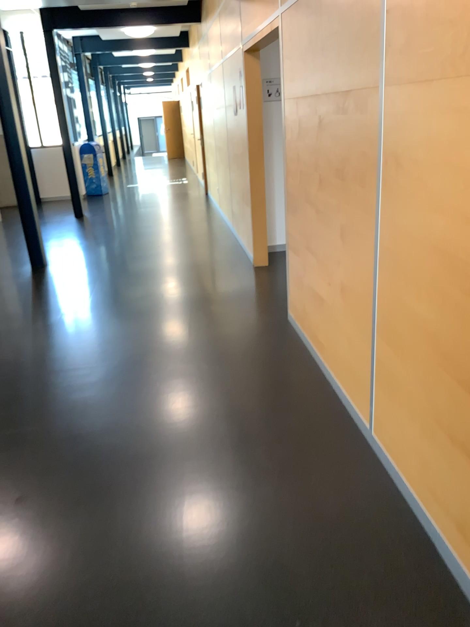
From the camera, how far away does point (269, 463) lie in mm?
2434

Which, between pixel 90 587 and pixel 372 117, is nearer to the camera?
pixel 90 587

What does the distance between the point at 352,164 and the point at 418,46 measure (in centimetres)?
71

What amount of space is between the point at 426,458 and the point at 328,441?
78cm

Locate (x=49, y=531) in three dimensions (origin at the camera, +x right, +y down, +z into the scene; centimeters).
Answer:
(-74, 90, 210)

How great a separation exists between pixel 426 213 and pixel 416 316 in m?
0.37

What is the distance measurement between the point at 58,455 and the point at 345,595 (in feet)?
4.97

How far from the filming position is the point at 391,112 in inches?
71.7

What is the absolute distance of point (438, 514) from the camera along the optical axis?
1805mm

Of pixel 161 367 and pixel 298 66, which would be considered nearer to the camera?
pixel 298 66

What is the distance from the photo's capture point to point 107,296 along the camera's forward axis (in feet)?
16.0

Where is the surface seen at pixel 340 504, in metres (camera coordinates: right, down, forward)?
(0.44, 0.81, 2.15)

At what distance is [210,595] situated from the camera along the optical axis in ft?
5.82

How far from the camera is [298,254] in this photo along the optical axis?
3260 mm

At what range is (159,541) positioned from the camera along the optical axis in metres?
2.02

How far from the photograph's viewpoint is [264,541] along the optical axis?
6.51ft

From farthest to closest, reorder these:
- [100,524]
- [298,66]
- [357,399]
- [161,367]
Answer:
[161,367] → [298,66] → [357,399] → [100,524]

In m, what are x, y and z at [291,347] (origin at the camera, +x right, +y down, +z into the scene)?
(0.40, 0.29, 3.65)

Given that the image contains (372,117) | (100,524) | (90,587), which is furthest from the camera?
(100,524)

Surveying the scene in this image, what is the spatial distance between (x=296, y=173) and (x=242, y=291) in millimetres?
1883

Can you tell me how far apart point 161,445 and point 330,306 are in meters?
1.15

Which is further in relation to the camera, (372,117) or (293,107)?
(293,107)

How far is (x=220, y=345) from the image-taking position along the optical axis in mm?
3764
